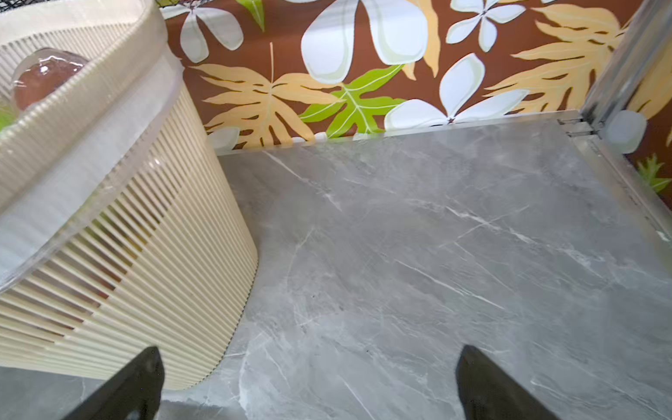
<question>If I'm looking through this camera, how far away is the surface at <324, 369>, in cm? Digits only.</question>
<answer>32.5</answer>
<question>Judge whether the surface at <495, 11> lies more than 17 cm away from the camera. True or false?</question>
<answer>true</answer>
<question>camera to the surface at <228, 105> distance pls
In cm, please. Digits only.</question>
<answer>50.3</answer>
